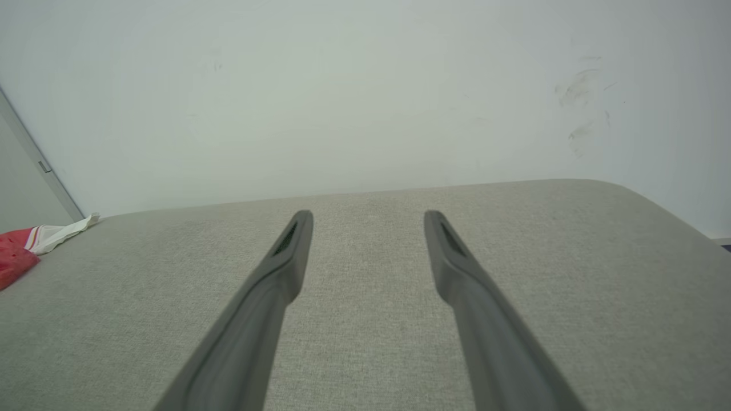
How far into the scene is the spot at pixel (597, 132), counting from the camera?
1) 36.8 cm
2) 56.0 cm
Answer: 2)
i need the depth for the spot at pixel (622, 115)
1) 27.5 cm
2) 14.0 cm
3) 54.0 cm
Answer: 3)
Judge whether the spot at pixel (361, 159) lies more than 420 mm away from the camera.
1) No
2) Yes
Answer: 2)
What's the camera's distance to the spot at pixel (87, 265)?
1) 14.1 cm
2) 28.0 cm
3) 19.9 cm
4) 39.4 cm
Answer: 4)
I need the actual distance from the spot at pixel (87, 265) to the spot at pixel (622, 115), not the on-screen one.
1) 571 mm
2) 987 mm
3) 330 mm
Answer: 2)
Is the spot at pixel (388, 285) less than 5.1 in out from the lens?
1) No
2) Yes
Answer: 1)
